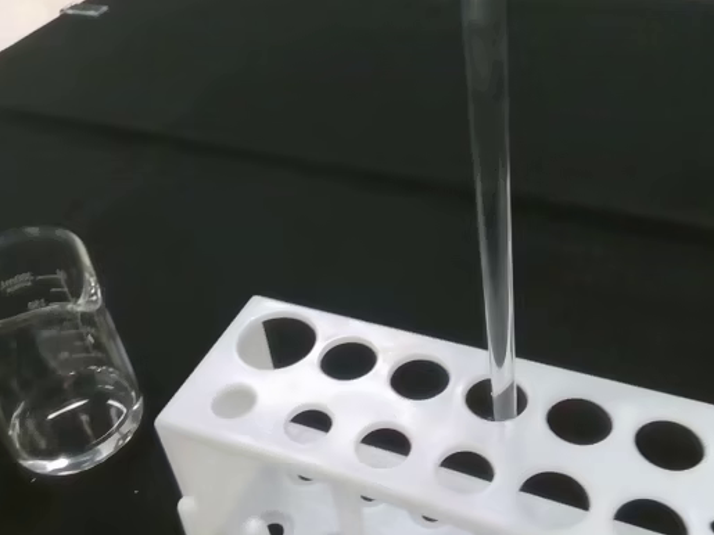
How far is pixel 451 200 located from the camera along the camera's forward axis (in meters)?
0.547

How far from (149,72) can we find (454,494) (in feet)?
1.881

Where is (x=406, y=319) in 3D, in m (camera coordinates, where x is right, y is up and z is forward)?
(0.027, -0.029, 0.464)

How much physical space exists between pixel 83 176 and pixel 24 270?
0.227m

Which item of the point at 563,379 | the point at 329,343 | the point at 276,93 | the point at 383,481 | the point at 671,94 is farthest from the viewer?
the point at 276,93

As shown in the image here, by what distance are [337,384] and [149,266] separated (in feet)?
0.825

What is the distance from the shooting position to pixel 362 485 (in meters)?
0.277

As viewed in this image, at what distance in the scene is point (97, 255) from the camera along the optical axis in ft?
1.776

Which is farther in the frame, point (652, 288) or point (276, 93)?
point (276, 93)

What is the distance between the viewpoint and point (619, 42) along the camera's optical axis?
0.692 m

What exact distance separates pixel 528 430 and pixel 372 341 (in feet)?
0.235

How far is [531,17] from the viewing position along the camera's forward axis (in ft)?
2.454

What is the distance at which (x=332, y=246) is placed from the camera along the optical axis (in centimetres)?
52.2

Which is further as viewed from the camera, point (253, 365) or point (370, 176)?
point (370, 176)

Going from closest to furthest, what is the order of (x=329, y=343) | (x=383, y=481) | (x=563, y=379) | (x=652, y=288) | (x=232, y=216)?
(x=383, y=481) → (x=563, y=379) → (x=329, y=343) → (x=652, y=288) → (x=232, y=216)

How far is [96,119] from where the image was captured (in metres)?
0.685

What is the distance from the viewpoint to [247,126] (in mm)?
651

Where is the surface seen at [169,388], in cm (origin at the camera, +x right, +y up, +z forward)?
(-9.7, -6.3, 44.3)

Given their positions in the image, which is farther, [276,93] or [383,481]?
[276,93]

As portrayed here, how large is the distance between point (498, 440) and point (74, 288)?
0.746 feet

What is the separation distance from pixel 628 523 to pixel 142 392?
0.801 ft

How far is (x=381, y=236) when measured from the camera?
20.68 inches

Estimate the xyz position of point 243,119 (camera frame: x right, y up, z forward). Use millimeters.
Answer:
(-88, 115, 659)
